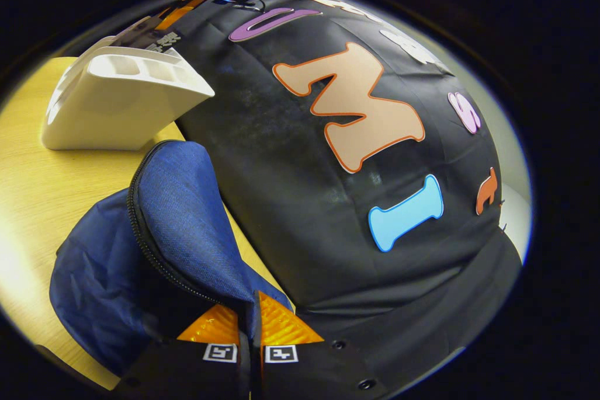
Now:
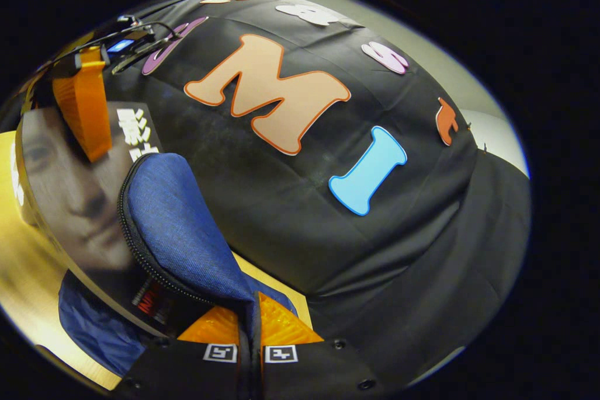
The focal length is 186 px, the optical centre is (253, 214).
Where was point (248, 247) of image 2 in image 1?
[265, 242]
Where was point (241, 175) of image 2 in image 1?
[293, 173]
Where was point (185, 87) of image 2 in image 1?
[274, 67]
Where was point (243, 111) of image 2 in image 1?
[323, 112]
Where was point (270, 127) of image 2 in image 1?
[341, 137]
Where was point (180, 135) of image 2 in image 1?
[247, 110]
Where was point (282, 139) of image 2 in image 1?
[347, 153]
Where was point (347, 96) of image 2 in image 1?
[421, 137]
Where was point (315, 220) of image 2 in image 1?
[340, 240]
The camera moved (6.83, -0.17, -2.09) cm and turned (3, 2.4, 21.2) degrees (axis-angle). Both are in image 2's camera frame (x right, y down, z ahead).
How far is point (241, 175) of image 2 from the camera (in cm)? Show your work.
Same point in image 1: (293, 173)
Lens distortion: too large to triangulate
Depth by eye ≈ 48.0 cm
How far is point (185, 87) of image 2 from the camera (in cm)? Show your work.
Same point in image 1: (274, 67)
Lens distortion: too large to triangulate
Depth by eye ≈ 37.5 cm
